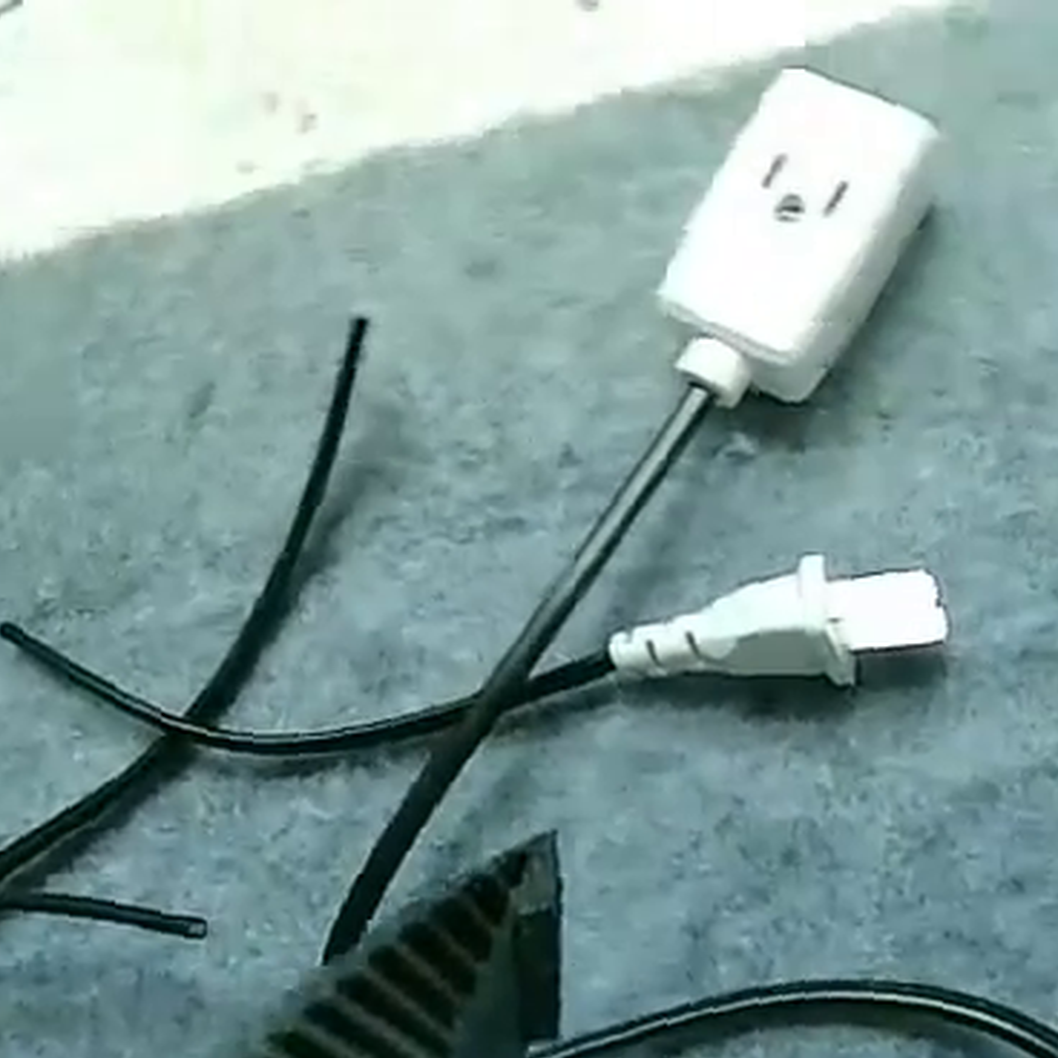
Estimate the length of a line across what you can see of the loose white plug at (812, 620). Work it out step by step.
Actual size ≈ 4.4 cm
Edge pixels: (674, 616), (948, 624)
Apparent size = sqrt((948 - 674)^2 + (624 - 616)^2) = 274 px
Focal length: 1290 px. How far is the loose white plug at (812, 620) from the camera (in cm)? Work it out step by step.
Depth = focal length * actual size / apparent size = 1290 * 4.4 / 274 = 20.7 cm
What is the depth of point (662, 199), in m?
0.245
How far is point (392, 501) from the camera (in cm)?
24.4
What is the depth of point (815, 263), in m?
0.213
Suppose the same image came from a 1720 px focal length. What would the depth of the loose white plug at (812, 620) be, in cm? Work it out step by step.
Depth = focal length * actual size / apparent size = 1720 * 4.4 / 274 = 27.6 cm
